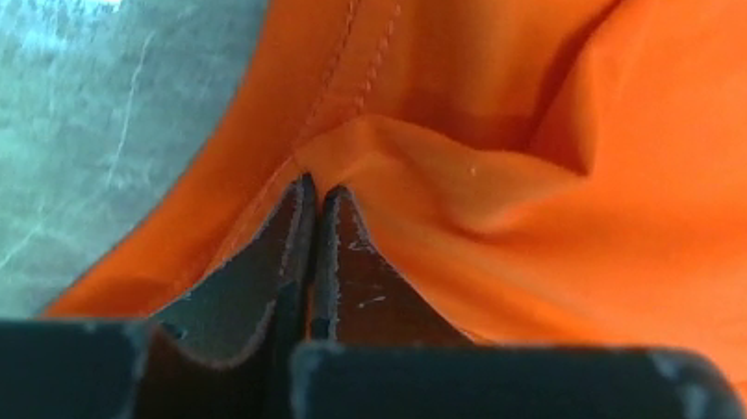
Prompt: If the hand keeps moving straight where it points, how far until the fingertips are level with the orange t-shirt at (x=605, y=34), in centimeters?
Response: Roughly 3.5 cm.

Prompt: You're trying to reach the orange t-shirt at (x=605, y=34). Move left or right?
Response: Right.

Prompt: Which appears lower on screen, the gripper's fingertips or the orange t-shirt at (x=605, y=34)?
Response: The gripper's fingertips.

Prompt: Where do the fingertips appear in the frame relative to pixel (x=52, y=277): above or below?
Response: Above.

